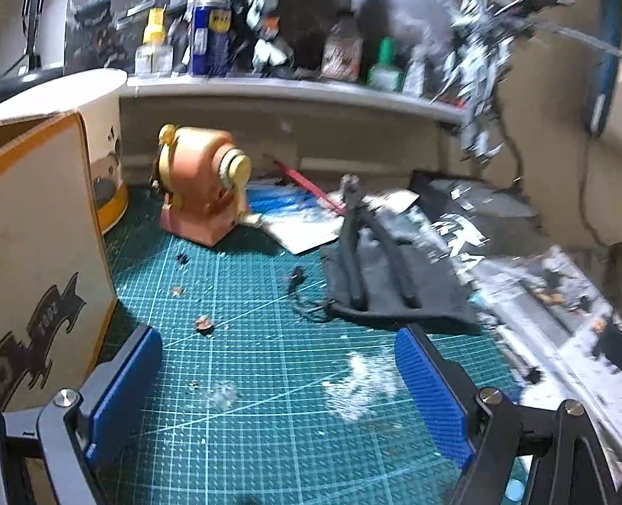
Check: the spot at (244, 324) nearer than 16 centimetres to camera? Nope
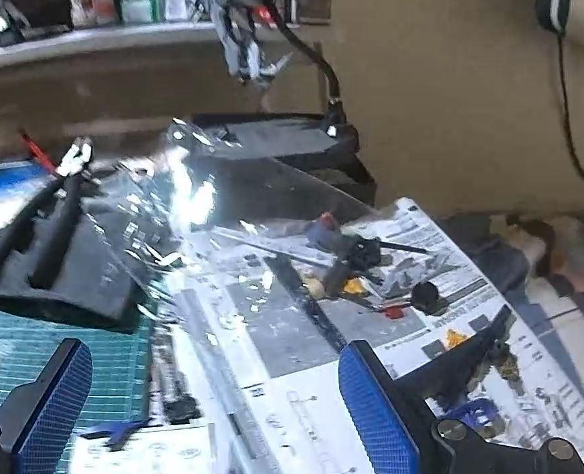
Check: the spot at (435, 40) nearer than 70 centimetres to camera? Yep
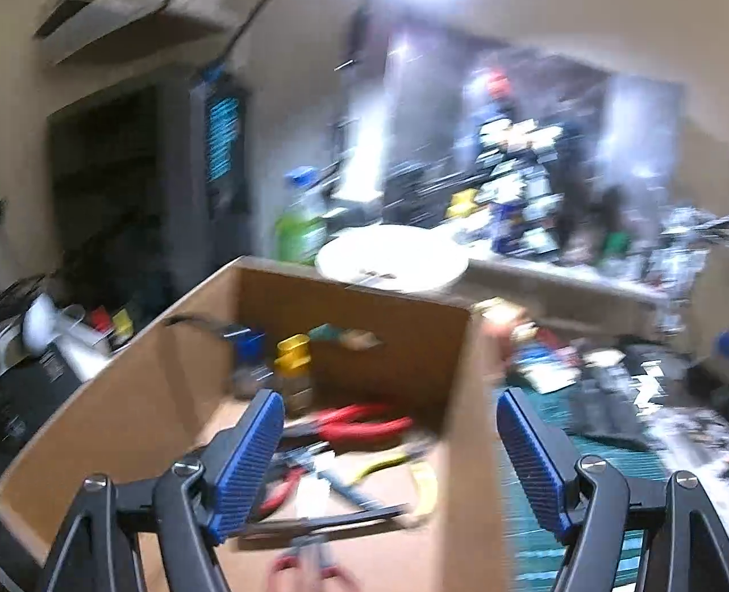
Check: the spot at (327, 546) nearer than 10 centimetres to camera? Nope
